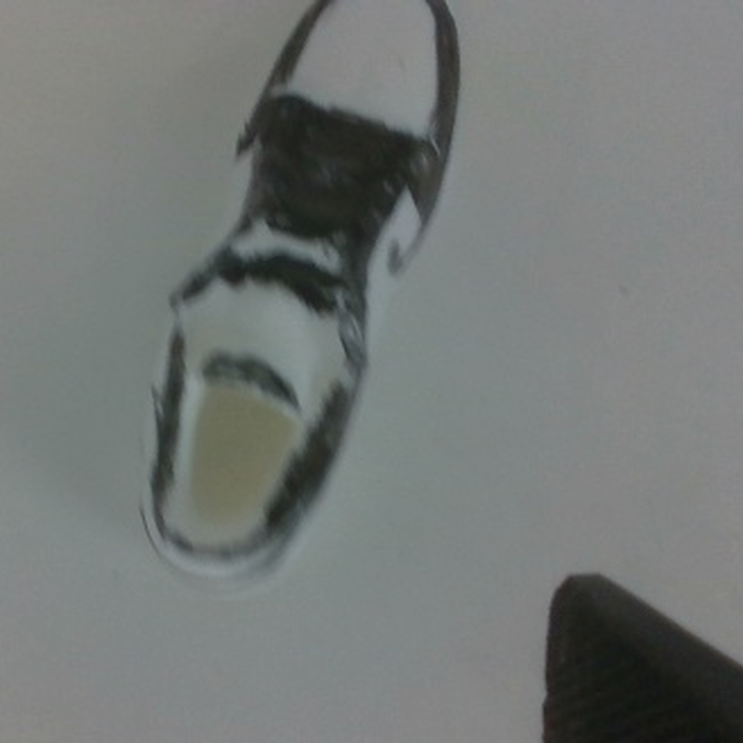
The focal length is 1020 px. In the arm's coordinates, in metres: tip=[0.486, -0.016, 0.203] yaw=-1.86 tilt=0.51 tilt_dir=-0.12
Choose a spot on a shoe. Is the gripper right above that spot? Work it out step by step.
Shoe: pixel (277, 304)
Spot straight below the gripper: (304, 585)
Offset right in the image ~ 0.000 m
Offset up in the image ~ 0.065 m
Image right, in the arm's axes = (cos(yaw), sin(yaw)) = (cos(-1.86), sin(-1.86)) = (-0.285, -0.958)
Image up, in the arm's axes = (-sin(yaw), cos(yaw)) = (0.958, -0.285)
Move = offset right * image right + offset up * image up = 0.000 * (-0.285, -0.958) + 0.065 * (0.958, -0.285) = (0.062, -0.019) m
New position = tip + move = (0.486, -0.016) + (0.062, -0.019) = (0.548, -0.035) m
Distance to move = sqrt(0.062**2 + (-0.019)**2) = 0.065 m
Lined up (within 0.02 m)? 0.065 >= 0.02, so no
